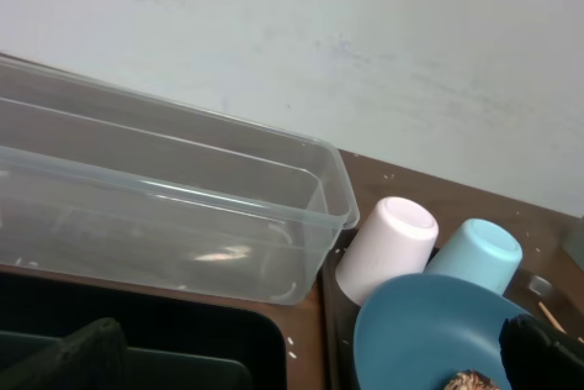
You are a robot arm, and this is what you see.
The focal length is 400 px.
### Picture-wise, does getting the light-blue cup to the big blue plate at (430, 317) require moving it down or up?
down

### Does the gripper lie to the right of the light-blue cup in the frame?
no

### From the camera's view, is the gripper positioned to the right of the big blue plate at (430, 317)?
no

